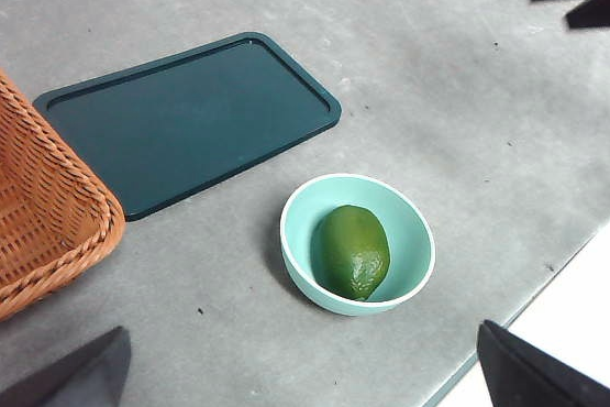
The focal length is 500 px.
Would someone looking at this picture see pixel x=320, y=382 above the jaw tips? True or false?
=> False.
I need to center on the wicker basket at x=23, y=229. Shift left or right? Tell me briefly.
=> Going by the photo, left.
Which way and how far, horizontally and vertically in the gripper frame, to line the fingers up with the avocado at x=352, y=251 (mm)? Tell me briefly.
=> Shift 34 mm right and 87 mm down.
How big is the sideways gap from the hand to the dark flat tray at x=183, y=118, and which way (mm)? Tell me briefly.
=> It comes to 122 mm left.
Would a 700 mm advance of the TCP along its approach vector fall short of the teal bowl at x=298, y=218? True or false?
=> false
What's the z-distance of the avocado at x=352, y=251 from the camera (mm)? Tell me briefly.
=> Around 382 mm.
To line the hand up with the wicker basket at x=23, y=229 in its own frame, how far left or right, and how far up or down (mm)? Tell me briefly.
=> The gripper should go 214 mm left and 70 mm down.
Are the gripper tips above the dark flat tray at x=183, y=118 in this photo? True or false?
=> False.
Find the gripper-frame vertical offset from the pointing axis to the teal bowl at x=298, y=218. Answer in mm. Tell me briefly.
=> Shift 73 mm down.
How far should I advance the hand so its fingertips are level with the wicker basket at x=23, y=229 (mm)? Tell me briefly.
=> About 246 mm along the axis.
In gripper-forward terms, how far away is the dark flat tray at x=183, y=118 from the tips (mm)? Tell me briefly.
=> Approximately 387 mm.
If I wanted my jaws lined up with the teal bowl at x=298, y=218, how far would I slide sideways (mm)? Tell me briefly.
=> Estimate: 8 mm left.
